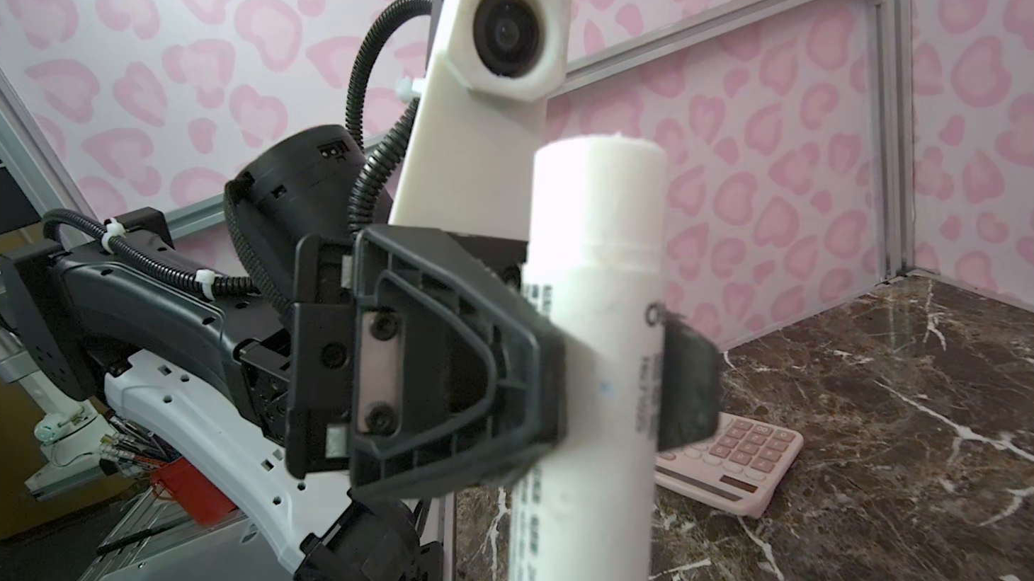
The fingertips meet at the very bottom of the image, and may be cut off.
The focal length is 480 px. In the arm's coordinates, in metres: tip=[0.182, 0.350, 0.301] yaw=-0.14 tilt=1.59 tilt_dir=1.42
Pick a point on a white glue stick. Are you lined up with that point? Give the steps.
White glue stick: at (599, 181)
Spot straight below the gripper: (535, 577)
Offset right in the picture ≈ 0.032 m
Offset up in the picture ≈ 0.013 m
Picture right, in the arm's axes = (cos(yaw), sin(yaw)) = (cos(-0.14), sin(-0.14)) = (0.990, -0.140)
Picture up, in the arm's axes = (-sin(yaw), cos(yaw)) = (0.140, 0.990)
Move = offset right · picture right + offset up · picture up = 0.032 · (0.990, -0.140) + 0.013 · (0.140, 0.990) = (0.034, 0.008) m
Goal = tip + move = (0.182, 0.350) + (0.034, 0.008) = (0.216, 0.358) m
Length of the move = √(0.034² + 0.008²) = 0.035 m
Lined up (within 0.02 m)? 0.035 ≥ 0.02, so no
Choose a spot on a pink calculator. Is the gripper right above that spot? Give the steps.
Pink calculator: at (726, 470)
Spot straight below the gripper: (535, 577)
Offset right in the picture ≈ 0.096 m
Offset up in the picture ≈ 0.284 m
Picture right, in the arm's axes = (cos(yaw), sin(yaw)) = (cos(-0.14), sin(-0.14)) = (0.990, -0.140)
Picture up, in the arm's axes = (-sin(yaw), cos(yaw)) = (0.140, 0.990)
Move = offset right · picture right + offset up · picture up = 0.096 · (0.990, -0.140) + 0.284 · (0.140, 0.990) = (0.135, 0.268) m
Goal = tip + move = (0.182, 0.350) + (0.135, 0.268) = (0.317, 0.618) m
Length of the move = √(0.135² + 0.268²) = 0.300 m
Lined up (within 0.02 m)? 0.300 ≥ 0.02, so no
